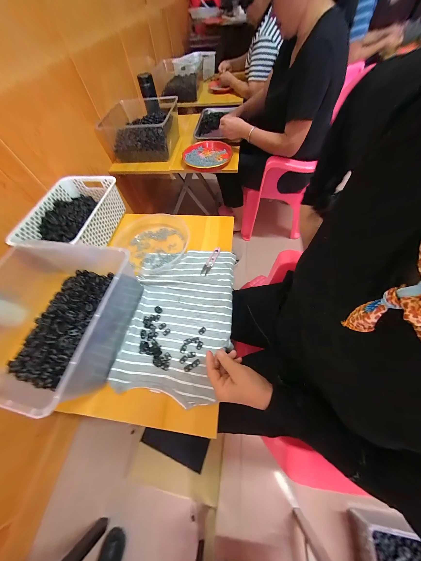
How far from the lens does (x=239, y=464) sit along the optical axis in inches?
27.63

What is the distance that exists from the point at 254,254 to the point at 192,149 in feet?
2.299

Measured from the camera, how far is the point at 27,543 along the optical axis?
58.2 centimetres

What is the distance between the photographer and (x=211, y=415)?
1.144ft

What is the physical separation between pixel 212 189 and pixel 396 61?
1.109 meters

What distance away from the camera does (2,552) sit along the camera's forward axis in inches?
21.01

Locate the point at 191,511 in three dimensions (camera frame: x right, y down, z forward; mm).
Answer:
(-67, 806, 626)

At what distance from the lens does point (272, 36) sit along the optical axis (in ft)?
3.146

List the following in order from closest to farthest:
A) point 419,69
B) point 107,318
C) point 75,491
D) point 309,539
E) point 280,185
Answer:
point 419,69 < point 107,318 < point 309,539 < point 75,491 < point 280,185

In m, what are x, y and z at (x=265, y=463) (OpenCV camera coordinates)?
(0.221, 0.732, 0.716)

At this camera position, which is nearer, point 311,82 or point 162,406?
point 162,406

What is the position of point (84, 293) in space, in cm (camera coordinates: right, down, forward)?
(-32.6, 3.5, 46.3)

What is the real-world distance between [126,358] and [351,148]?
24.76 inches

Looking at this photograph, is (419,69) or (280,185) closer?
(419,69)

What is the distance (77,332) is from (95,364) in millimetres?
84

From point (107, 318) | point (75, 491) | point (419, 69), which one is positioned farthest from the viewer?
point (75, 491)

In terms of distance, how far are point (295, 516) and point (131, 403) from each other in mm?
724

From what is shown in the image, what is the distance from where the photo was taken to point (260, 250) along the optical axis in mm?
1224

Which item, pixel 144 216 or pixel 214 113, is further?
pixel 214 113

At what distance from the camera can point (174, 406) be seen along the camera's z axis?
364 millimetres

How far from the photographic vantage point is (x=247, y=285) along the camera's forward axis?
3.389 ft

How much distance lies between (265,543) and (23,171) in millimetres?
1387

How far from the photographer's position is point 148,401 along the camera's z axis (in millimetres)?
370
